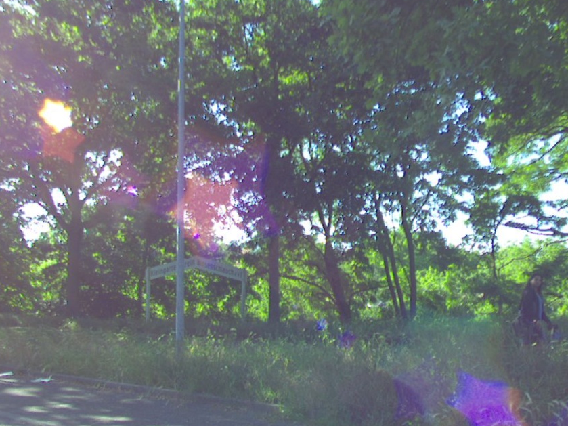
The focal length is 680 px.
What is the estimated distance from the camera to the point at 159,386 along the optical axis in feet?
32.2

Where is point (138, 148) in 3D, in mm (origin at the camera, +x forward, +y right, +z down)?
(12719, -2735, -1155)

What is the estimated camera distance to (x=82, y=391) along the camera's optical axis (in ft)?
32.7

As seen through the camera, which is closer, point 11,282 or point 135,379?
point 135,379

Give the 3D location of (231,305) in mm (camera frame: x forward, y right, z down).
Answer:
(27638, -2183, 3694)

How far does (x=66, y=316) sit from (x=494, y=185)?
16.7 metres

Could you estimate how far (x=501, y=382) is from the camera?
5903 millimetres

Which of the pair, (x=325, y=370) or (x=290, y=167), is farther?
(x=290, y=167)

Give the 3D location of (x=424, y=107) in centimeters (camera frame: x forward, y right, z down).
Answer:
(481, 97, -71)

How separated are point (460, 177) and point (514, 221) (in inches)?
109

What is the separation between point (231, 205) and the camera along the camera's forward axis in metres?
18.9

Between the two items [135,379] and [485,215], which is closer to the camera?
[135,379]

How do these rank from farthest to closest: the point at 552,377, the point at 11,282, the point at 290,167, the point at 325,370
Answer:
the point at 11,282 → the point at 290,167 → the point at 325,370 → the point at 552,377

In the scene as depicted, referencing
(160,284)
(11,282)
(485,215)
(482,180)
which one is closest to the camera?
(485,215)

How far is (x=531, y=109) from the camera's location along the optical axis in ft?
28.5

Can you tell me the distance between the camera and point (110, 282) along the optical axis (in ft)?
86.2

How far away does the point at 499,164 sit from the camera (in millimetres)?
27574

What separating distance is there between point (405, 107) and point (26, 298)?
3417 centimetres

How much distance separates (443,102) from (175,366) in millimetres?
6562

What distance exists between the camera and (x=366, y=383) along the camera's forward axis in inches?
289

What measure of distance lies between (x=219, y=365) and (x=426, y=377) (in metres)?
3.69

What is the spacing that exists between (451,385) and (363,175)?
1032 centimetres

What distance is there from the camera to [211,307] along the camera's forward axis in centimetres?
2906
